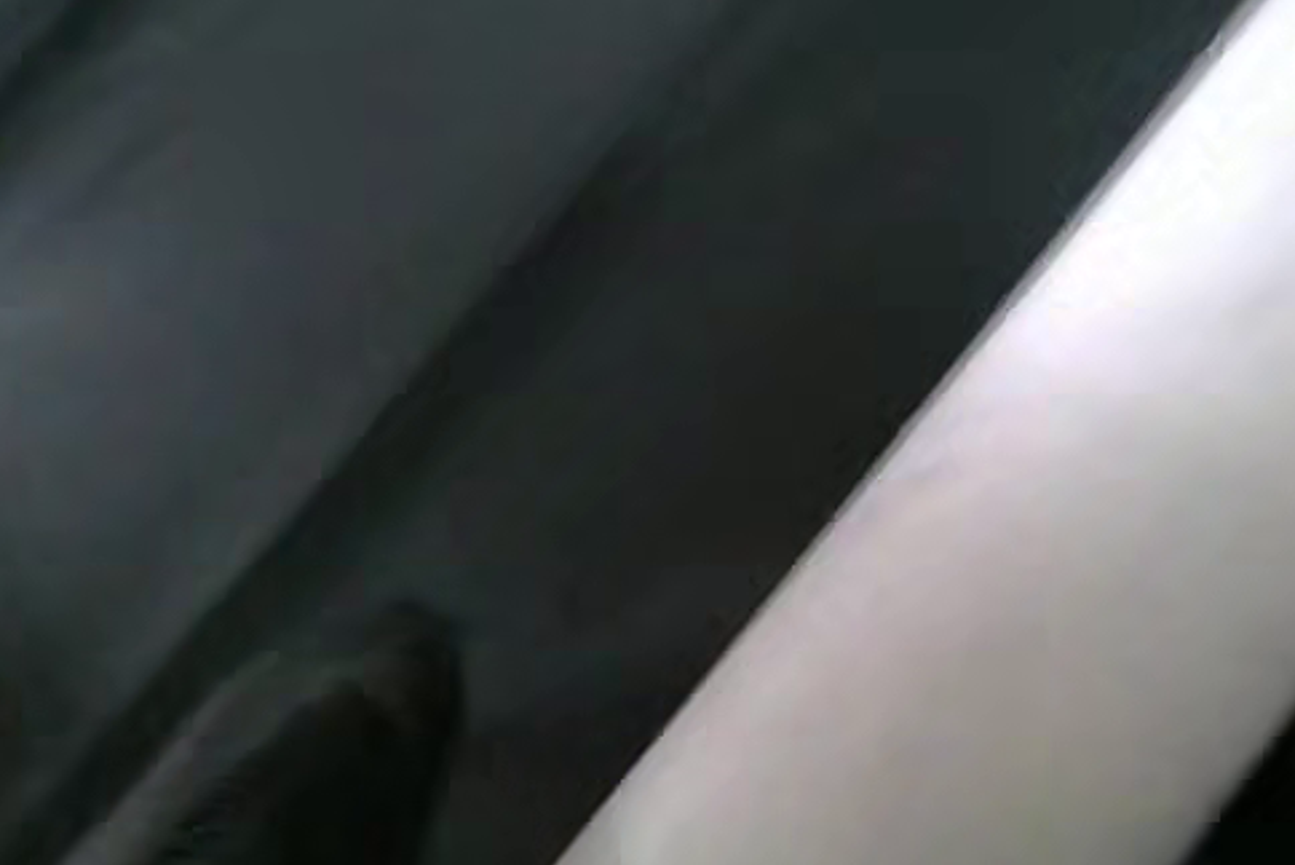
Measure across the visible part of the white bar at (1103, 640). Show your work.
True span ≈ 3.1 cm
Opposite edges: (883, 464), (1254, 762)
Span in pixels = √((1254 - 883)² + (762 - 464)²) = 476 px
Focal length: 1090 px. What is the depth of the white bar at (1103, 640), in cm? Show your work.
Depth = focal length × true span / span in pixels = 1090 × 3.1 / 476 = 7.1 cm
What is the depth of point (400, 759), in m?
0.08
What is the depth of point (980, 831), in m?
0.07
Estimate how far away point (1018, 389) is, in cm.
7.5
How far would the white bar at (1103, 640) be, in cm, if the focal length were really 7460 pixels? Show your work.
Depth = focal length × true span / span in pixels = 7460 × 3.1 / 476 = 48.6 cm
